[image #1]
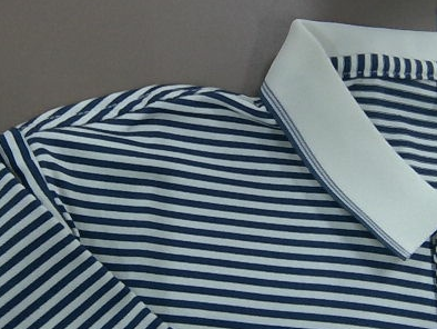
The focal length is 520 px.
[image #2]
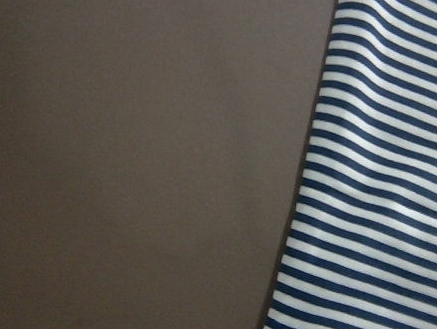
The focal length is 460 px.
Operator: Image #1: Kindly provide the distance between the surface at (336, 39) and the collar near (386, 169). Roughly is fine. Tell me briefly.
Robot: Around 7 centimetres, point to point.
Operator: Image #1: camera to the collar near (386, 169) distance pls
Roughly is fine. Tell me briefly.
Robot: The collar near (386, 169) sits about 25 centimetres away.
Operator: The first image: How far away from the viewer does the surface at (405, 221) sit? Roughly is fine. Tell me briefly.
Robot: Roughly 24 centimetres.
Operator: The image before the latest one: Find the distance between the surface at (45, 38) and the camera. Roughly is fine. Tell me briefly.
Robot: Approximately 24 centimetres.
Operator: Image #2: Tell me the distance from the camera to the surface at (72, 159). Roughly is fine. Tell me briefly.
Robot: It's about 17 centimetres away.
